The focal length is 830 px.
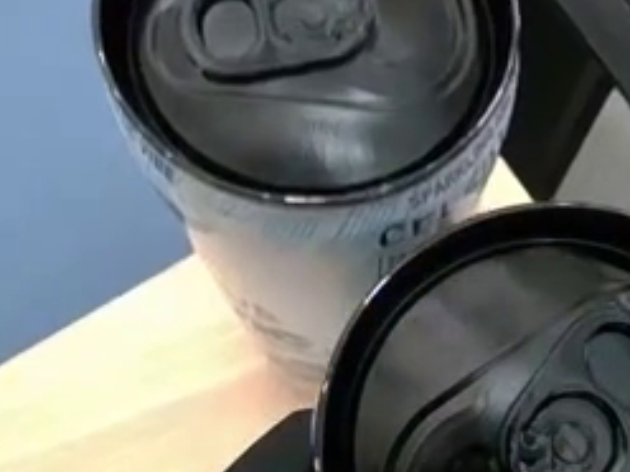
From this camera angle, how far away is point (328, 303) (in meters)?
0.136

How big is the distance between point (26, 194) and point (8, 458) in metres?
0.115

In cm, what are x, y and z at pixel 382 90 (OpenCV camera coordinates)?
(0.9, -1.8, 10.6)

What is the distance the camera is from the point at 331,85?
0.107 meters

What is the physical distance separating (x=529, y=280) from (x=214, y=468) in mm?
172

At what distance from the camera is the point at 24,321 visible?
0.315 m

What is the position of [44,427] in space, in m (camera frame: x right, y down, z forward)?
(-0.077, 0.056, 0.253)

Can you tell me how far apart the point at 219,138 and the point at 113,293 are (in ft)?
0.717

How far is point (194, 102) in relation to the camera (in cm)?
11.0

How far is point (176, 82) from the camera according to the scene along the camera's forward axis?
4.38 inches

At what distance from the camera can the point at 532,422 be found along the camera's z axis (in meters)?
0.087

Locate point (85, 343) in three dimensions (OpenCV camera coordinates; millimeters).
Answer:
(-67, 33, 261)

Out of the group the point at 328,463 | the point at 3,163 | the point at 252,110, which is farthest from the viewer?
the point at 3,163

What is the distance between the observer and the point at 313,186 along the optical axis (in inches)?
4.15

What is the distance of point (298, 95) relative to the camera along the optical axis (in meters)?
0.108

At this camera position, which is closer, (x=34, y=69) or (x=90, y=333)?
(x=90, y=333)

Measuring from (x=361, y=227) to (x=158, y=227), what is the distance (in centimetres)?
22.5

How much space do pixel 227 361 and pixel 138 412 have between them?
29 mm

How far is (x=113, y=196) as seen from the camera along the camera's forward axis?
0.330 meters

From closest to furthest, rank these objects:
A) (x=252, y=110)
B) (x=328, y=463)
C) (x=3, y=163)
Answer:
(x=328, y=463) → (x=252, y=110) → (x=3, y=163)

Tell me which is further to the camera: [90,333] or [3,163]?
[3,163]

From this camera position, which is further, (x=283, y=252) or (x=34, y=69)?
(x=34, y=69)
